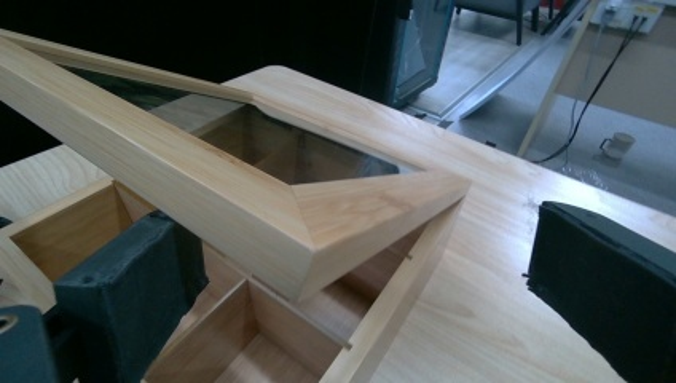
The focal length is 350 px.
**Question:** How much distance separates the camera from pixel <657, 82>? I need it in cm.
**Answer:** 117.9cm

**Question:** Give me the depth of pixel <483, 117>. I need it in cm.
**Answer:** 190.1cm

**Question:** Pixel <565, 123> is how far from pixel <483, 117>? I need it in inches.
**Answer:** 16.0in

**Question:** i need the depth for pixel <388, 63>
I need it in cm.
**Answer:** 147.3cm

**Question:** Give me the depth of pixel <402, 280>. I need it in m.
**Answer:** 0.190m

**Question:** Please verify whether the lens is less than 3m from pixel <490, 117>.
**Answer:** yes

